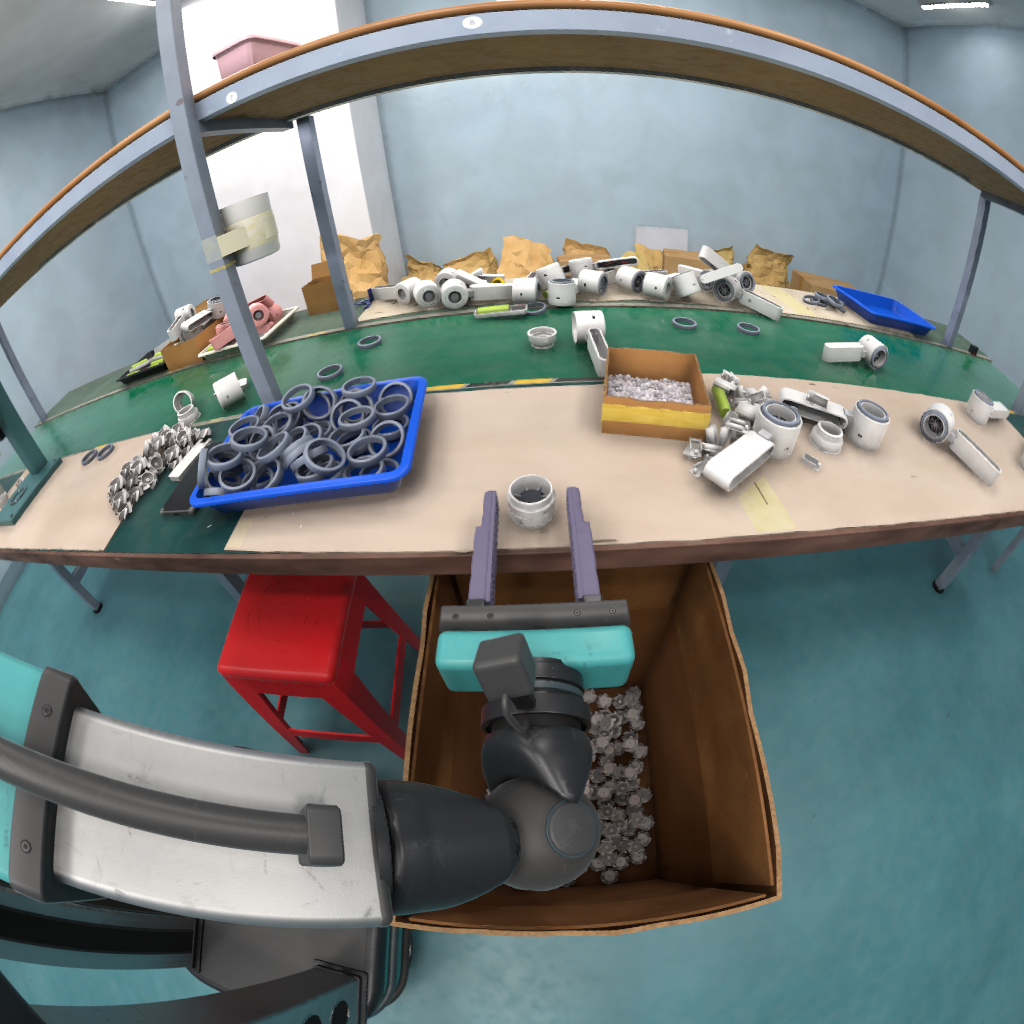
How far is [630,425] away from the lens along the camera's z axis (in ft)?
1.646

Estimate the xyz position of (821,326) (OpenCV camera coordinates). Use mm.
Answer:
(726, -435, 792)

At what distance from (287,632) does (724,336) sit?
98.5 centimetres

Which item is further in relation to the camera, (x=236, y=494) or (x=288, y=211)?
(x=288, y=211)

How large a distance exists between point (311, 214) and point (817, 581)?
2.972m

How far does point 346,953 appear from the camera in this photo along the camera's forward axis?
0.429 metres

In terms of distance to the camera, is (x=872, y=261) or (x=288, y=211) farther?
(x=872, y=261)

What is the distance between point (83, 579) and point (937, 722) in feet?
11.195

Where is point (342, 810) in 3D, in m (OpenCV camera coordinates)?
(-0.069, 0.121, 0.141)

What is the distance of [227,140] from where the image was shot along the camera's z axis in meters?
0.499

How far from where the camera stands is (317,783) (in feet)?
0.473

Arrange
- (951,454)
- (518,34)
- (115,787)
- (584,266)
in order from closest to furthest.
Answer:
(115,787) < (518,34) < (951,454) < (584,266)

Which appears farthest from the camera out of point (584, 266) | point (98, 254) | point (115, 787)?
point (98, 254)

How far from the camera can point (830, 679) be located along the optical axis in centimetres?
94.0

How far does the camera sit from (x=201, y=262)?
8.145 ft

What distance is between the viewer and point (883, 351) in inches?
24.46

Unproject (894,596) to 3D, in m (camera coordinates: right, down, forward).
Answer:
(1.288, 0.285, 1.072)

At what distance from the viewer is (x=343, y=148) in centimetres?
167.7

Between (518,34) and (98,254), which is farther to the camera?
(98,254)

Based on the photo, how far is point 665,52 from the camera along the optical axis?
34.1 centimetres

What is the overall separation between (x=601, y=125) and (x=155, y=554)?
3071 mm

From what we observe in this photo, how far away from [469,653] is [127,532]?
0.580 meters

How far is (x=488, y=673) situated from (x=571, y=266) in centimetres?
100.8
